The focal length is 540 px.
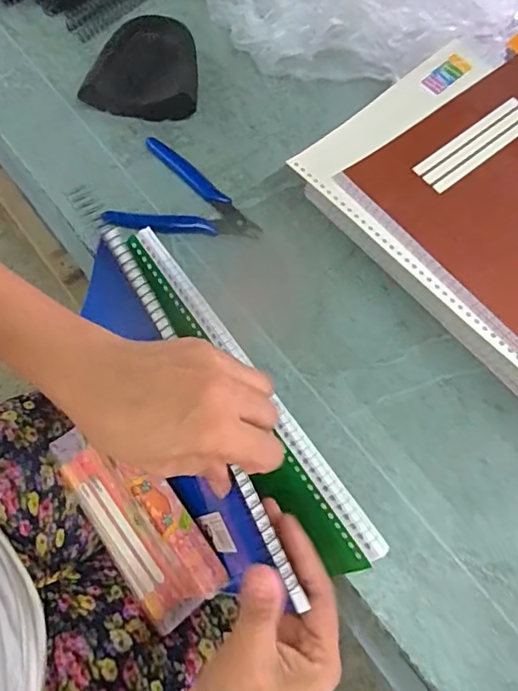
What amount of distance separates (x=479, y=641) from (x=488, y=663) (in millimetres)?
12

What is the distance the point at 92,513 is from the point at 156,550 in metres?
0.068

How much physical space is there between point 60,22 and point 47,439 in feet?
1.343

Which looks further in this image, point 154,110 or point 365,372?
point 154,110

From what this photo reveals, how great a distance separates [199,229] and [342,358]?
151mm

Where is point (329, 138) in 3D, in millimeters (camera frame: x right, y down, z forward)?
(51, -158, 406)

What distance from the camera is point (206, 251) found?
1.404 ft

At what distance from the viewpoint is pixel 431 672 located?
35.7 centimetres

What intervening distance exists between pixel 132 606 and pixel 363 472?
24.2 centimetres

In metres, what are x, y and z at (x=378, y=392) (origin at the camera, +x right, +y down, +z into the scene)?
(0.082, 0.030, 0.408)

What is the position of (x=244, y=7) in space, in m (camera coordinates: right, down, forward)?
(-0.014, -0.317, 0.479)

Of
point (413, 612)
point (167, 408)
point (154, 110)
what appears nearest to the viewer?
point (167, 408)

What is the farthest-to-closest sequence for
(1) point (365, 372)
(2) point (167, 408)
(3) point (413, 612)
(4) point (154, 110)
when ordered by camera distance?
(4) point (154, 110)
(1) point (365, 372)
(3) point (413, 612)
(2) point (167, 408)

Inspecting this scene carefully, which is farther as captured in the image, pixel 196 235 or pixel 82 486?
pixel 82 486

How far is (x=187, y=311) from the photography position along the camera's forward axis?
1.160 feet

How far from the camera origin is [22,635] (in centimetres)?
40.6

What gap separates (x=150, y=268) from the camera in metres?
0.359

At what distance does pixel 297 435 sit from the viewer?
0.344m

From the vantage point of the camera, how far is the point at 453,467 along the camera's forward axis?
1.304 ft

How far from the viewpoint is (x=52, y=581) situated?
1.517ft

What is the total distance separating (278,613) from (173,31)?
0.471 m

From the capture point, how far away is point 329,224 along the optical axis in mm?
451
